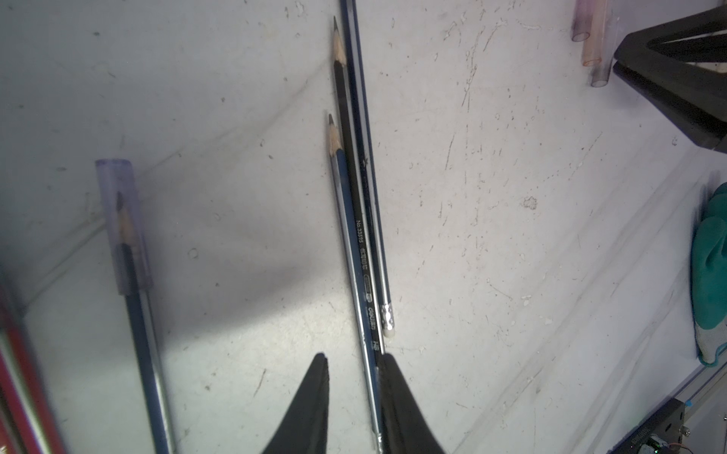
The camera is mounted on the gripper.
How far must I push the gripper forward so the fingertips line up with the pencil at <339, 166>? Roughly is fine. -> 6 cm.
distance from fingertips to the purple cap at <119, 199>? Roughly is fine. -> That's about 11 cm.
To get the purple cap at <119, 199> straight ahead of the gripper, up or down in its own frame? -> You'd move up.
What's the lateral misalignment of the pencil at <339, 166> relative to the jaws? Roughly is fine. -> Best guess: 1 cm left.
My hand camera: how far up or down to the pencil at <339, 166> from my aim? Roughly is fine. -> A correction of 6 cm up.
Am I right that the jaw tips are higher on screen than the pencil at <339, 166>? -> No.
